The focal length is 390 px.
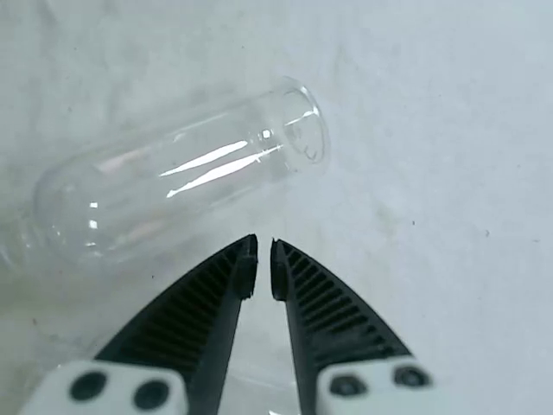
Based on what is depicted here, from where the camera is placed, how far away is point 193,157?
17.1 centimetres

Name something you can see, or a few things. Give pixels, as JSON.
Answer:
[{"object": "clear bottle", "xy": [181, 186]}]

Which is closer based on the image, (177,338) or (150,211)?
(177,338)

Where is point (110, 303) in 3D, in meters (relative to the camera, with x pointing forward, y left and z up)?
(0.148, 0.066, -0.036)

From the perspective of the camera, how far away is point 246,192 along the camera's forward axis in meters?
0.174

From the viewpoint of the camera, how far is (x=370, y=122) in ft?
0.668

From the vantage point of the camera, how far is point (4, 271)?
14.1 cm

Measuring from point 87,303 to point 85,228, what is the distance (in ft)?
0.094

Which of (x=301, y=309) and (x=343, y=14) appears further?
(x=343, y=14)

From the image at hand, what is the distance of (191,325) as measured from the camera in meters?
0.094

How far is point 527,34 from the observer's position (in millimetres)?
259

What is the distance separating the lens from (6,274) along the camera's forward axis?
0.464 ft

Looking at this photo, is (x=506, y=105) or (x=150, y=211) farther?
(x=506, y=105)

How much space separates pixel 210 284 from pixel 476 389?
145 mm

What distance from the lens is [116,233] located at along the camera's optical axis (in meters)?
0.154

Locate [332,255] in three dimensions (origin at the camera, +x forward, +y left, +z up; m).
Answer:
(0.177, -0.021, -0.022)

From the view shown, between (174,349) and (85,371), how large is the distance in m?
0.018

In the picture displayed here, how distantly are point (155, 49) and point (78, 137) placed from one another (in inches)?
2.15
